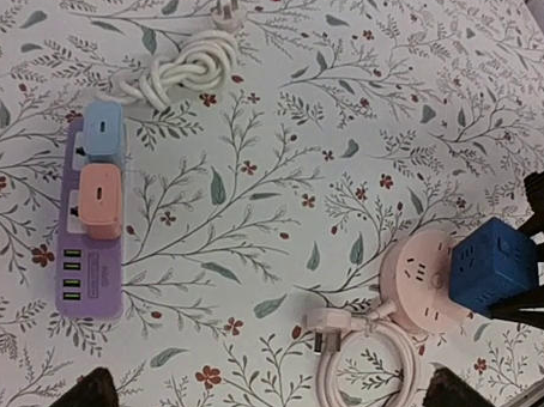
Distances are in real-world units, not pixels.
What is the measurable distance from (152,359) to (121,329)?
0.033m

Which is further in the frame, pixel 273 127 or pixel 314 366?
pixel 273 127

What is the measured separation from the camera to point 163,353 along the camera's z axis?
0.298m

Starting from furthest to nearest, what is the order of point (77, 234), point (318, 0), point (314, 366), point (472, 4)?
1. point (472, 4)
2. point (318, 0)
3. point (314, 366)
4. point (77, 234)

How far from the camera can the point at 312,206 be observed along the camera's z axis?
1.235 ft

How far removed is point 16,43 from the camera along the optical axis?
13.12 inches

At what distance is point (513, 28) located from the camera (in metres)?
0.624

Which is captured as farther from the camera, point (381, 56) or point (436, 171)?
point (381, 56)

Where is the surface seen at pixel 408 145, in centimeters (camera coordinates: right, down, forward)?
(15.2, -6.4, 43.7)

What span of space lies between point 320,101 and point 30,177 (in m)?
0.293

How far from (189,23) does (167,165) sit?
168mm

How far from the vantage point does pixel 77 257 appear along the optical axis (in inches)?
10.69

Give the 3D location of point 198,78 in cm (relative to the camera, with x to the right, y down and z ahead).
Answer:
(-6.6, -11.1, 34.9)

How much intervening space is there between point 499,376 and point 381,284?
0.193m

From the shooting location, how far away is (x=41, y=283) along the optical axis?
0.931ft

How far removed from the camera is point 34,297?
27.8cm

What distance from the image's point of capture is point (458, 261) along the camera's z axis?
0.338m

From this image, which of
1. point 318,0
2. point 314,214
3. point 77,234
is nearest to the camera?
point 77,234

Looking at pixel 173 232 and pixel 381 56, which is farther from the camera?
pixel 381 56

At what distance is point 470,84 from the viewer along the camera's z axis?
1.686ft

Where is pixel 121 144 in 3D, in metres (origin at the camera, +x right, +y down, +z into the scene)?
(-0.104, -0.041, 0.269)

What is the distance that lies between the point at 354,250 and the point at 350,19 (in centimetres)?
29.6

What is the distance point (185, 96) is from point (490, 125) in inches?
15.92
